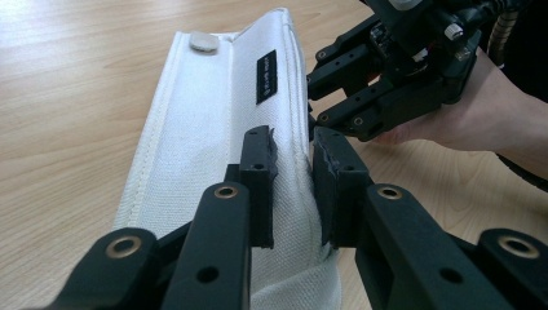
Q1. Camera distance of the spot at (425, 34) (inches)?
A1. 5.9 in

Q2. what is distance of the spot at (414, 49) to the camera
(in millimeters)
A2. 158 mm

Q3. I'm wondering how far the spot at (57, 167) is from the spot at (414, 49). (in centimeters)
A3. 22.1 cm

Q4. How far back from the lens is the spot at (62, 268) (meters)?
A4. 0.139 m

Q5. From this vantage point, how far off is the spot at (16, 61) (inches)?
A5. 8.1 in

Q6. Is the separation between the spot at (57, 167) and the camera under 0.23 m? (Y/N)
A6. Y

